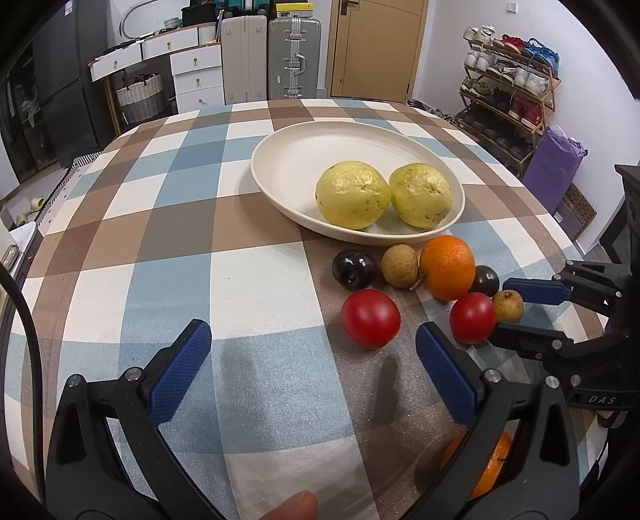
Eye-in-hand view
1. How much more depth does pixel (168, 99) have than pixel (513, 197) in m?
1.357 m
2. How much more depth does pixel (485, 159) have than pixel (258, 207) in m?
0.160 m
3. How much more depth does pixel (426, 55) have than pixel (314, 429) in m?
1.952 m
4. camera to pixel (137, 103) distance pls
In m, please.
1.420 m
